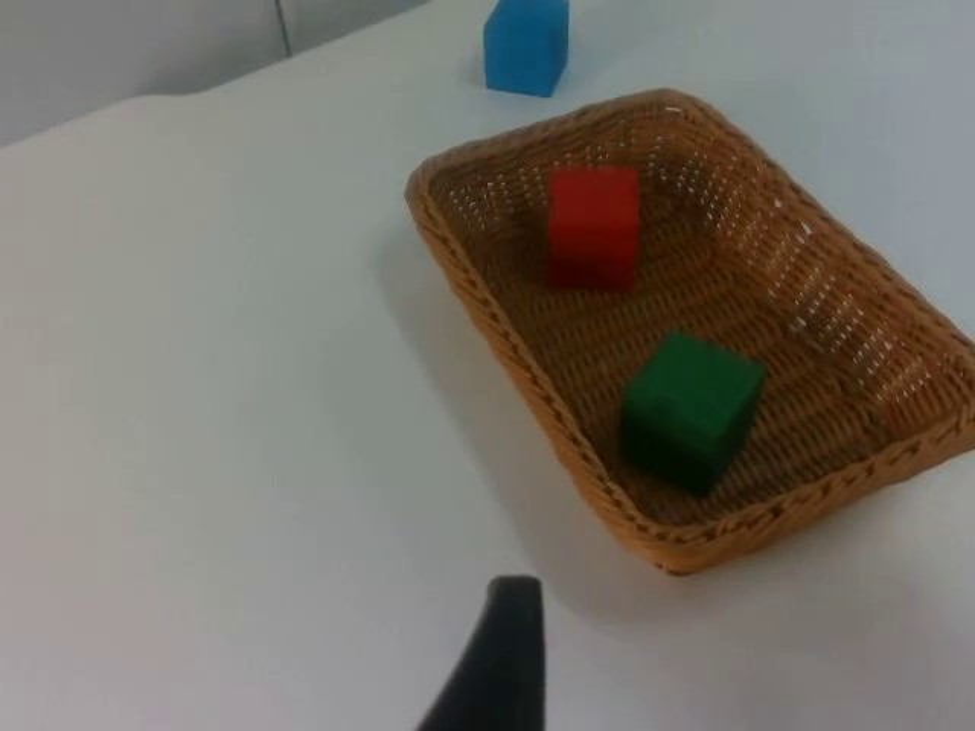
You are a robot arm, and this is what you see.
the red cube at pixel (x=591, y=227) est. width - 5.1 cm.
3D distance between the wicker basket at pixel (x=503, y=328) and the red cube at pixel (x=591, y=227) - 9.1 cm.
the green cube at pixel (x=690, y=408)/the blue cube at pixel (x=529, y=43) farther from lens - The blue cube.
